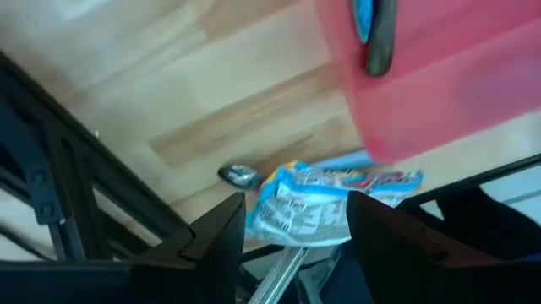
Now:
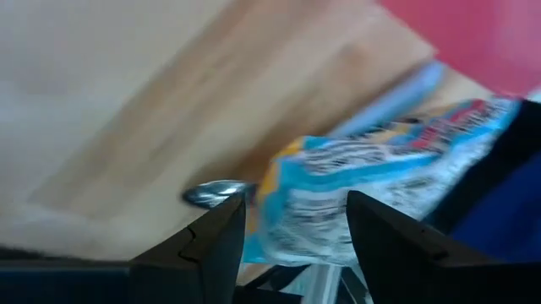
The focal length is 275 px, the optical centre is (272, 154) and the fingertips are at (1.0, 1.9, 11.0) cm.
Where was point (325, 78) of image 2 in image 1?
[319, 131]
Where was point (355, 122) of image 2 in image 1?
[328, 161]
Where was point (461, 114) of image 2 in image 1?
[389, 176]
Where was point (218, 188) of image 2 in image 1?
[241, 172]
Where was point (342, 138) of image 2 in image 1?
[319, 168]
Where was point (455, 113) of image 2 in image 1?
[385, 175]
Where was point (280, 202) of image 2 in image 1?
[273, 190]
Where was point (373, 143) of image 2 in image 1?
[334, 177]
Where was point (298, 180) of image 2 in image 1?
[286, 182]
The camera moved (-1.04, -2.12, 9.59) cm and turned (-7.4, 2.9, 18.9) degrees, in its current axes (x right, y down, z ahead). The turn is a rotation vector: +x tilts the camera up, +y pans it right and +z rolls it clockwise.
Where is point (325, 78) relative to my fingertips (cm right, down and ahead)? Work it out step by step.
Same point in image 1: (319, 131)
Lens distortion: small
With the camera's turn undone = (319, 131) rotated by (7.4, -2.9, -18.9) degrees = (290, 83)
Shift in x = 290 - 325 = -35 px
Pixels from centre = 290 - 272 = 18 px
Depth = (focal length * move right - pixels from centre * move ahead) / shift = (275 * (-1.04) - 18 * 9.59) / (-35) = (-286 - 172.62) / (-35) = -458.62 / (-35) = 13.1 cm
Right of the camera = (x - centre x) * depth / focal length = (325 - 272) * 13.1 / 275 = 2.5 cm
Down from the camera = (y - centre y) * depth / focal length = (78 - 154) * 13.1 / 275 = -3.6 cm
From the fingertips = (right, down, depth) - fingertips = (2.5, -3.6, 13.1) - (1.0, 1.9, 11.0) = (1.5, -5.5, 2.1) cm
Between the fingers? no
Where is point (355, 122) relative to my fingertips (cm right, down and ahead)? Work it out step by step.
Same point in image 1: (328, 161)
Lens distortion: small
With the camera's turn undone = (328, 161) rotated by (7.4, -2.9, -18.9) degrees = (308, 110)
Shift in x = 308 - 355 = -47 px
Pixels from centre = 308 - 272 = 36 px
Depth = (focal length * move right - pixels from centre * move ahead) / shift = (275 * (-1.04) - 36 * 9.59) / (-47) = (-286 - 345.24) / (-47) = -631.24 / (-47) = 13.4 cm
Right of the camera = (x - centre x) * depth / focal length = (355 - 272) * 13.4 / 275 = 4.0 cm
Down from the camera = (y - centre y) * depth / focal length = (122 - 154) * 13.4 / 275 = -1.6 cm
From the fingertips = (right, down, depth) - fingertips = (4.0, -1.6, 13.4) - (1.0, 1.9, 11.0) = (3.0, -3.5, 2.4) cm
Between the fingers? no
